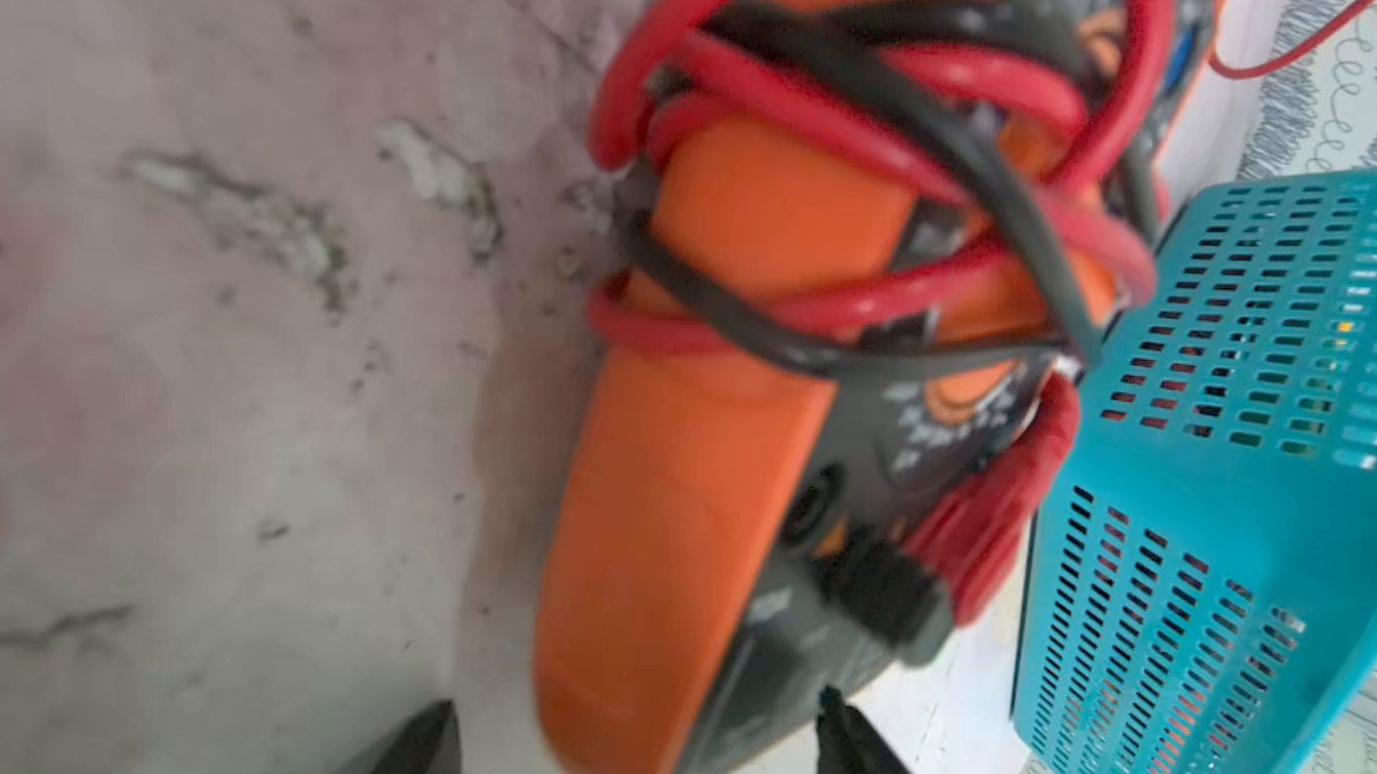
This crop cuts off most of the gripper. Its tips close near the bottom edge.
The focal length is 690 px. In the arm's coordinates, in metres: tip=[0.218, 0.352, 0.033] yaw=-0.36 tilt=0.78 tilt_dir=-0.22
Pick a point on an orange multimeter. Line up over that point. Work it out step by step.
Orange multimeter: at (717, 447)
Going straight down, the gripper lands at: (550, 679)
Offset right in the picture: about 0.004 m
Offset up in the picture: about 0.047 m
Picture right, in the arm's axes = (cos(yaw), sin(yaw)) = (cos(-0.36), sin(-0.36)) = (0.936, -0.352)
Picture up, in the arm's axes = (-sin(yaw), cos(yaw)) = (0.352, 0.936)
Move = offset right * picture right + offset up * picture up = 0.004 * (0.936, -0.352) + 0.047 * (0.352, 0.936) = (0.020, 0.043) m
Goal = tip + move = (0.218, 0.352) + (0.020, 0.043) = (0.238, 0.395) m
Length of the move = sqrt(0.020^2 + 0.043^2) = 0.047 m
Lined up to begin with (within 0.02 m)? 0.047 >= 0.02, so no
